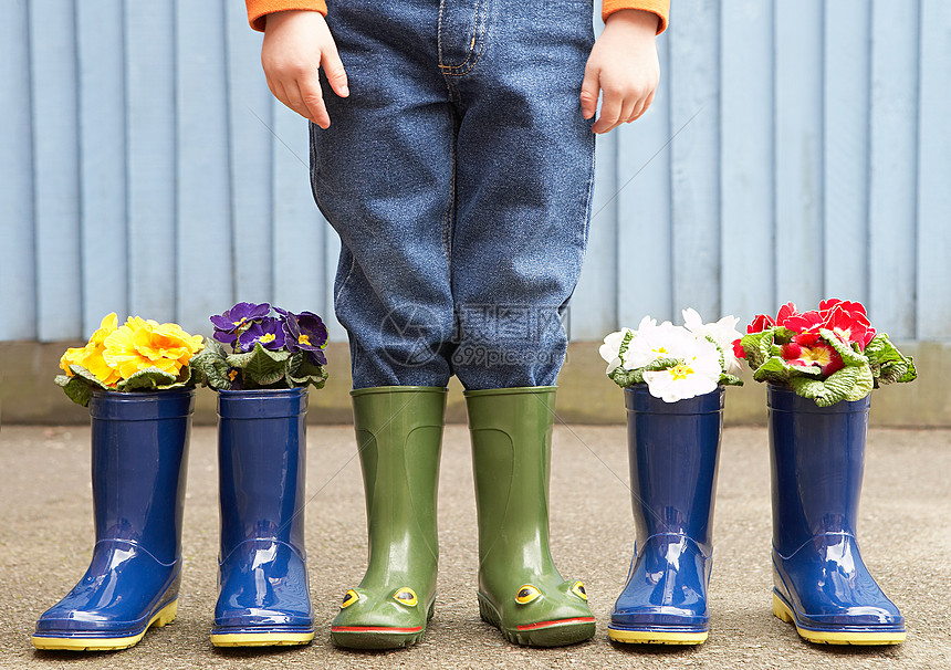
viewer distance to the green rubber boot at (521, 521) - 118.2 cm
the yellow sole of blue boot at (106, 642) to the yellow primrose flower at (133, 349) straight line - 26.1 cm
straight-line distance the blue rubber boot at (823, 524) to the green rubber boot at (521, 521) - 26.5 cm
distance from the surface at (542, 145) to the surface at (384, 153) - 13.9 cm
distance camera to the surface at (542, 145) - 115.2 cm
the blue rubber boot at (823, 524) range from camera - 116.2 cm
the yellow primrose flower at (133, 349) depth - 120.6 cm
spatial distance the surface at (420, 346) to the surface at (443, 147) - 18.0 cm
